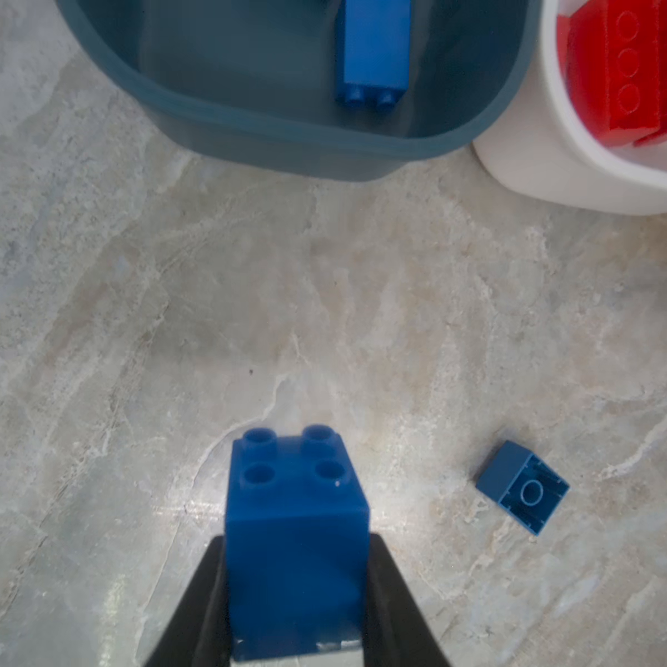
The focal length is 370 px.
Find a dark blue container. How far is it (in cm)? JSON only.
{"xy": [226, 68], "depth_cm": 17.7}
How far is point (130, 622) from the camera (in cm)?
19.1
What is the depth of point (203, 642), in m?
0.065
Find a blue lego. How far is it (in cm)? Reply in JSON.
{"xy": [297, 508], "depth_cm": 8.4}
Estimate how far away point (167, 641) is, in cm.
6.2
